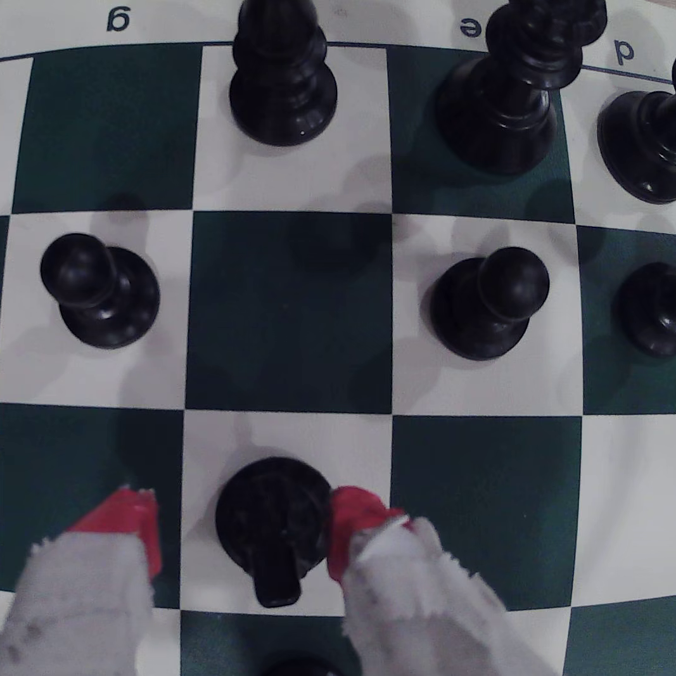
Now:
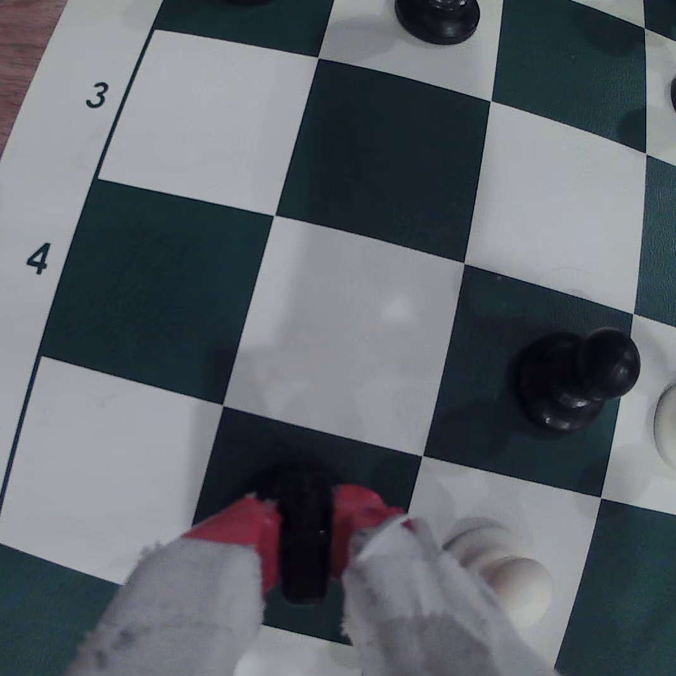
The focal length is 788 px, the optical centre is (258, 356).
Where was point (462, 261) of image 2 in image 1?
[177, 608]
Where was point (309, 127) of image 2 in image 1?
[2, 489]
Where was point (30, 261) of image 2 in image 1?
out of view
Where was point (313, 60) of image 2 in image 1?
out of view
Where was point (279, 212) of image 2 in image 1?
out of view
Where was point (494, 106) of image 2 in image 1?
[188, 415]
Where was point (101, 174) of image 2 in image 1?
out of view
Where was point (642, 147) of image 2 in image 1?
[386, 408]
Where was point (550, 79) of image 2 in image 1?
[255, 353]
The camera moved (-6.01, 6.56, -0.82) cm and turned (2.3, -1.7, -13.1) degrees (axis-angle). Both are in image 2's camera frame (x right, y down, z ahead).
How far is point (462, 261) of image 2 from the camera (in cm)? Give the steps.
Same point in image 1: (177, 608)
Lens distortion: too large to triangulate
Depth by eye: about 14.4 cm
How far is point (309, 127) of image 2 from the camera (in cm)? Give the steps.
Same point in image 1: (2, 489)
Lens distortion: too large to triangulate
Depth by eye: about 15.0 cm
